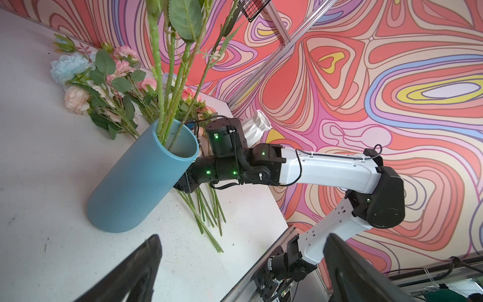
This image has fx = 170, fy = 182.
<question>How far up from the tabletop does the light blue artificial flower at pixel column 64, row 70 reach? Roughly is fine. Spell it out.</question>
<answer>eight centimetres</answer>
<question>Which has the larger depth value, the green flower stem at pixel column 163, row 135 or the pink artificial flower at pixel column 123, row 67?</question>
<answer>the pink artificial flower</answer>
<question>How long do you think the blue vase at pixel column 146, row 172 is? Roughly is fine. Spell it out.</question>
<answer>twenty-two centimetres</answer>
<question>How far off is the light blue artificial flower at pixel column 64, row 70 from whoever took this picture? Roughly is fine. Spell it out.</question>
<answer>thirty-four centimetres</answer>
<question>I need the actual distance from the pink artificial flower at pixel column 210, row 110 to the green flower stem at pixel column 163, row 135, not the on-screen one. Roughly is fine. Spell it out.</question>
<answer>forty-seven centimetres</answer>
